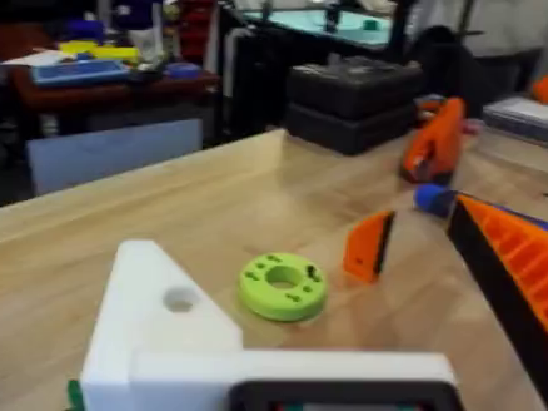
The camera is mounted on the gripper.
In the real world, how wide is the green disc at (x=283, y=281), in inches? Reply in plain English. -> Something like 3.4 inches.
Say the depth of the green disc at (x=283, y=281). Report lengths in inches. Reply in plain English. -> Its depth is about 19.3 inches.
